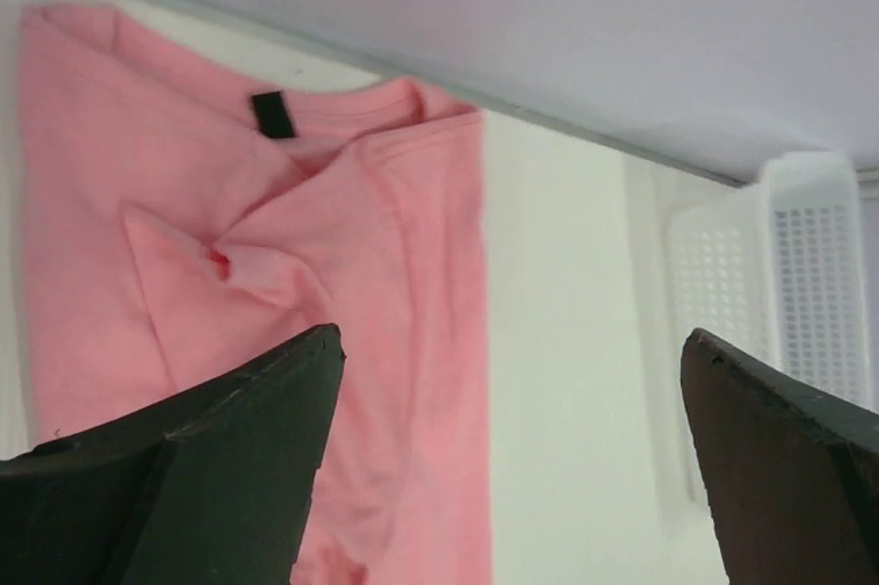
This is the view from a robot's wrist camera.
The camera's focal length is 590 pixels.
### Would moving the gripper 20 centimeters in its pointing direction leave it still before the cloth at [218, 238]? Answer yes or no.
No

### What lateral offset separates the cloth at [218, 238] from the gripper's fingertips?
Close to 12.5 centimeters left.

